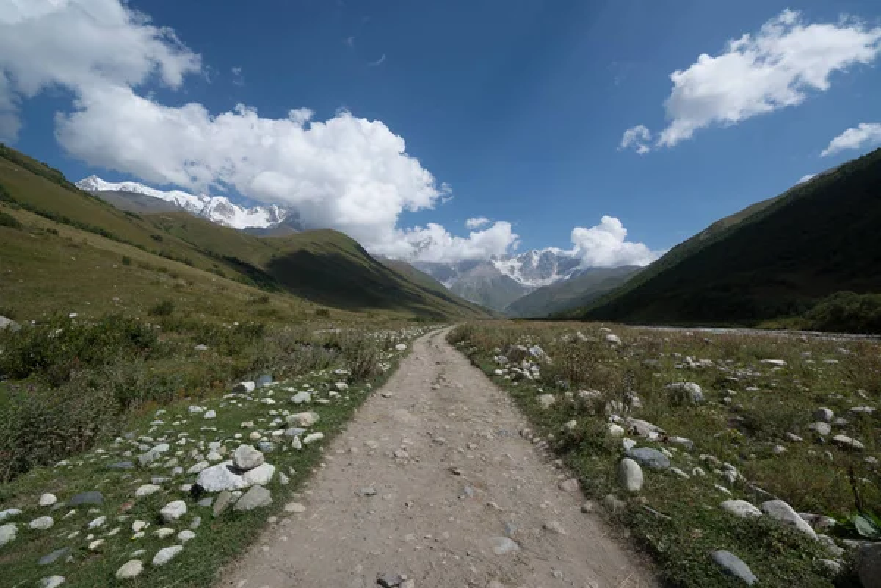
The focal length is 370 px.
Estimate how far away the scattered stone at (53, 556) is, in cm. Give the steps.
Opposite edges: (38, 564), (69, 549)
Real span ≈ 38.1 cm
Span in pixels = √((69 − 38)² + (564 − 549)²) = 34 px
Depth = focal length × real span ÷ span in pixels = 370 × 38.1 ÷ 34 = 414.6 cm
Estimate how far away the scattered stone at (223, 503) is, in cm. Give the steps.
Opposite edges: (230, 491), (212, 515)
Real span ≈ 42.2 cm
Span in pixels = √((230 − 212)² + (515 − 491)²) = 30 px
Depth = focal length × real span ÷ span in pixels = 370 × 42.2 ÷ 30 = 520.5 cm
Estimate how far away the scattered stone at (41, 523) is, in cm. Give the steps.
Opposite edges: (29, 527), (53, 519)
Real span ≈ 32.9 cm
Span in pixels = √((53 − 29)² + (527 − 519)²) = 25 px
Depth = focal length × real span ÷ span in pixels = 370 × 32.9 ÷ 25 = 486.9 cm
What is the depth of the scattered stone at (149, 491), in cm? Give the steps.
Opposite edges: (134, 493), (160, 486)
Real span ≈ 39.4 cm
Span in pixels = √((160 − 134)² + (493 − 486)²) = 27 px
Depth = focal length × real span ÷ span in pixels = 370 × 39.4 ÷ 27 = 539.9 cm
